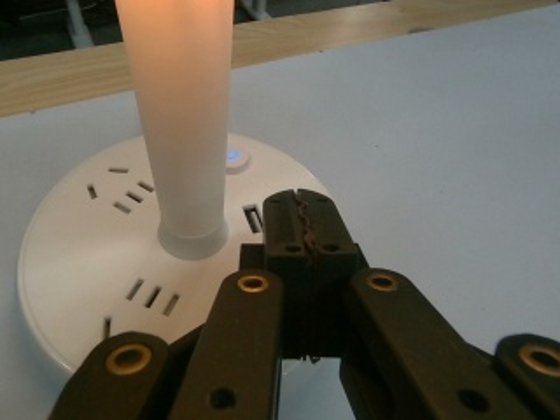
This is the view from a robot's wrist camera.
From the camera, how far is the spot at (x=527, y=382)?
Answer:
2.1 inches.
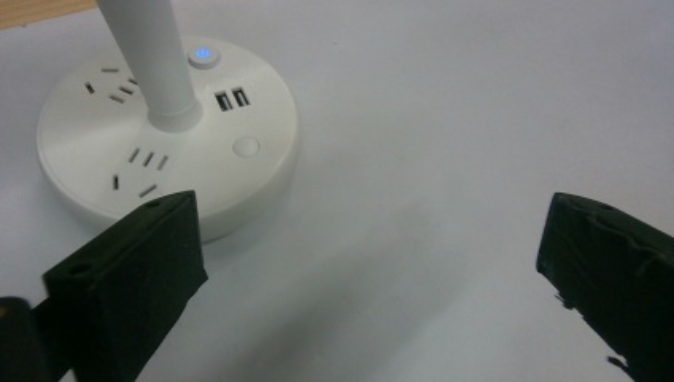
From the camera, how far is the spot at (x=374, y=27)?
Answer:
10.5 inches.
